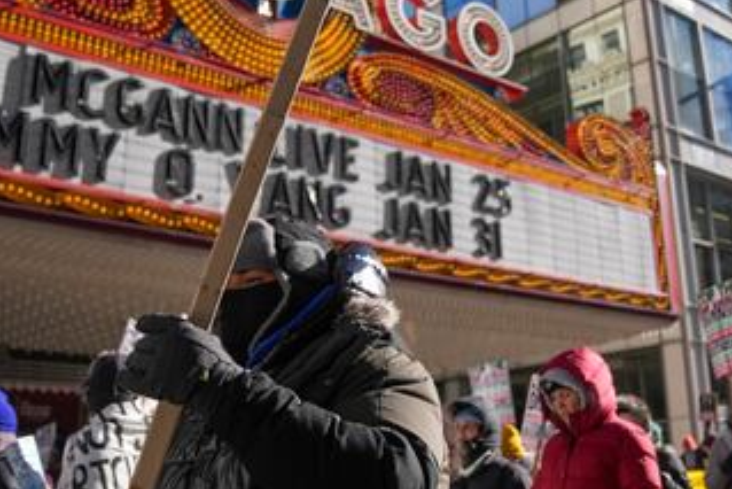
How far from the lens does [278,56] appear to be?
11348 mm

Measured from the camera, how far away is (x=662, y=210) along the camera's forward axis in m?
15.2

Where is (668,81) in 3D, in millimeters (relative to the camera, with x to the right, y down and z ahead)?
(8781, -4715, 24583)

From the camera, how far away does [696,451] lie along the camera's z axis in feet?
50.2

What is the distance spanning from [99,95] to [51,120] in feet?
1.97

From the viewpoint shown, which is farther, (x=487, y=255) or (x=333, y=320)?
(x=487, y=255)

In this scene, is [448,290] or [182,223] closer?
[182,223]

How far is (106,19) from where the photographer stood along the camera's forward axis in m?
10.1

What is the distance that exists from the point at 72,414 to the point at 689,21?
20338 mm

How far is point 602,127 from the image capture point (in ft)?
49.7

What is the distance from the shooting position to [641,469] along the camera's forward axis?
4148mm

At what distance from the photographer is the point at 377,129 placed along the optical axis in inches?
466

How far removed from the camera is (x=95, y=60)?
975 cm

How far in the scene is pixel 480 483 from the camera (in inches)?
215

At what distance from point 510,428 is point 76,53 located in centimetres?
621

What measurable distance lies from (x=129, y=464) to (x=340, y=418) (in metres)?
2.45

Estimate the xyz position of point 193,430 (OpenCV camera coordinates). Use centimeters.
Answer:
(-42, 46, 229)

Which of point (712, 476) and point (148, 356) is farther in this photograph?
point (712, 476)

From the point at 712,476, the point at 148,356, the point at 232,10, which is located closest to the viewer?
the point at 148,356

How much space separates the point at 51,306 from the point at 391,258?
5095 millimetres

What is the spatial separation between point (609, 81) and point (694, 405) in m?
9.85

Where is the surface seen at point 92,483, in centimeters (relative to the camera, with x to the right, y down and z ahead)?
(-114, 100, 393)

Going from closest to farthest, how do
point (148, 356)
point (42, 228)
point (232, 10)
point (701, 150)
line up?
point (148, 356) < point (42, 228) < point (232, 10) < point (701, 150)
